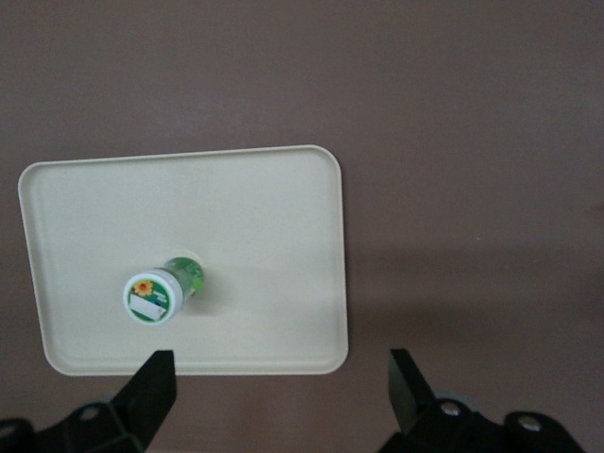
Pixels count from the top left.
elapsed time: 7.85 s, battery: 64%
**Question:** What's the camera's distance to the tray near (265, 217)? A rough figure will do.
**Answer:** 42 cm

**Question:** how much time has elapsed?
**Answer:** 7.85 s

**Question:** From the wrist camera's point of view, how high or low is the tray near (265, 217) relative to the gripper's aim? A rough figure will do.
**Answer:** 3 cm up

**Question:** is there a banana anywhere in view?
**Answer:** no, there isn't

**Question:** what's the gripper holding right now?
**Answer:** nothing

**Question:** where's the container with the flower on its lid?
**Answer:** it's standing on the pale tray.

